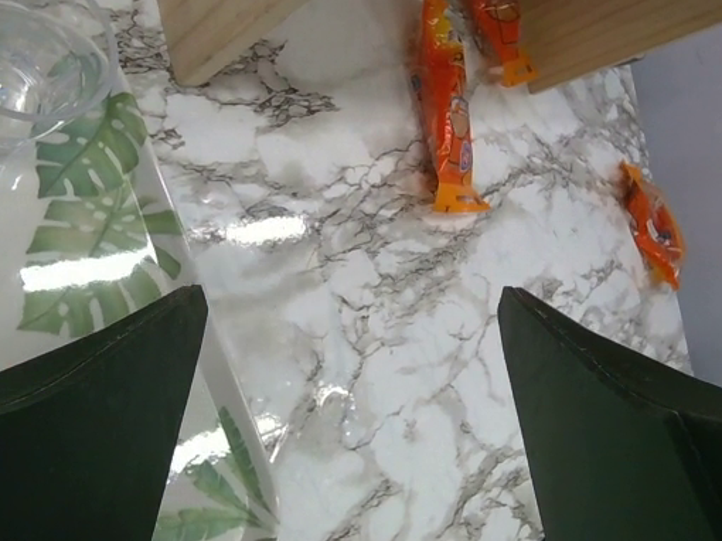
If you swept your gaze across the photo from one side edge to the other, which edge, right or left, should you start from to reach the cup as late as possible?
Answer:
right
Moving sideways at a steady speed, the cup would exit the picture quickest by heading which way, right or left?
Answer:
left
